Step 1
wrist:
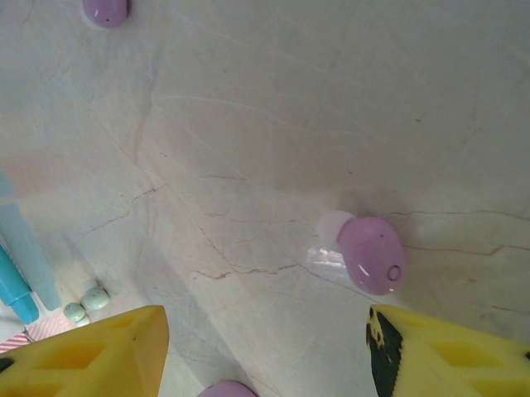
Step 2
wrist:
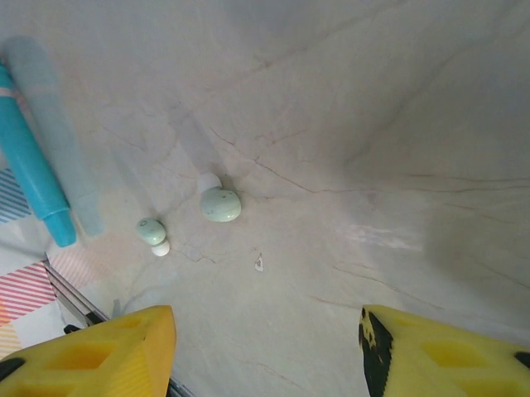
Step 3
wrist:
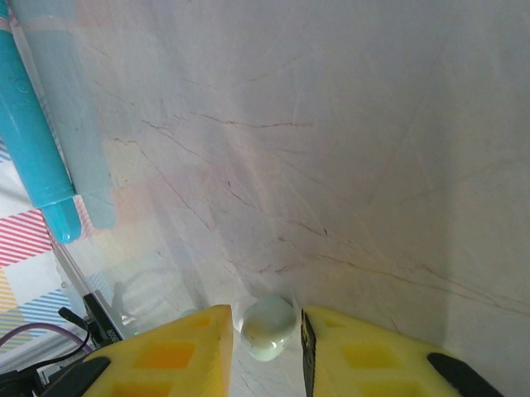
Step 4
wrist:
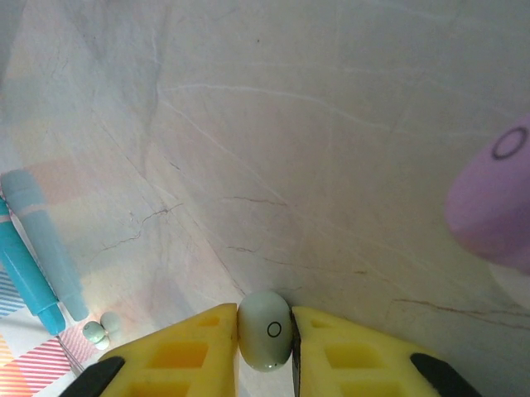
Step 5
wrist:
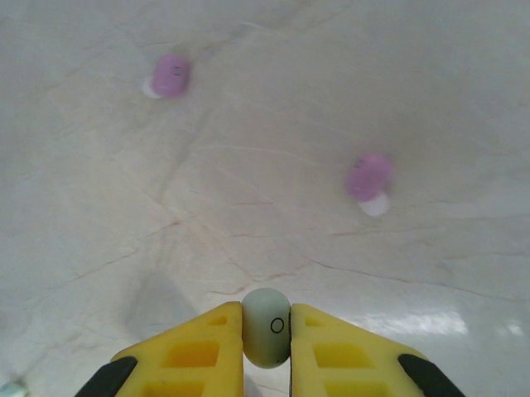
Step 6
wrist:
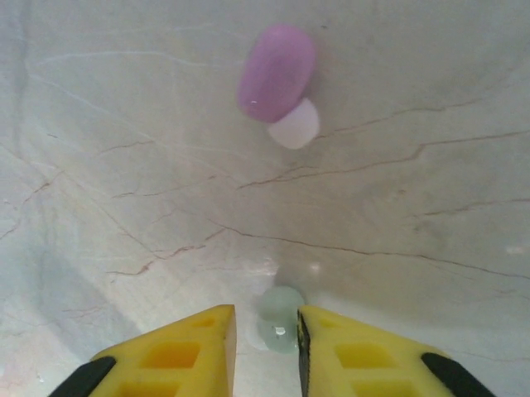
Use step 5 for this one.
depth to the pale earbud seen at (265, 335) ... 8.4 cm
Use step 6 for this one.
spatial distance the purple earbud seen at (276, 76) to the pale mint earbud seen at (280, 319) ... 7.4 cm
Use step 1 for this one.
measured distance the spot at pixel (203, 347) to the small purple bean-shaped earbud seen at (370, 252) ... 14.1 cm
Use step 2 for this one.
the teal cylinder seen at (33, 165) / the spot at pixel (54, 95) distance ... 9.7 cm
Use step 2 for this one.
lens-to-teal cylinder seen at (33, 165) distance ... 33.8 cm
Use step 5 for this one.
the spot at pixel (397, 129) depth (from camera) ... 14.2 cm
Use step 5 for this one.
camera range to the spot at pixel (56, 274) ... 23.8 cm
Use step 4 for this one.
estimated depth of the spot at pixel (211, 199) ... 10.1 cm
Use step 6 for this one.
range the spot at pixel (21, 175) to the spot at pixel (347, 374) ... 14.9 cm
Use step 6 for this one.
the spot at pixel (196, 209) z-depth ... 10.8 cm
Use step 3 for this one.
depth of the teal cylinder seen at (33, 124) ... 24.9 cm
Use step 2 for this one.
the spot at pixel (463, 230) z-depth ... 9.3 cm
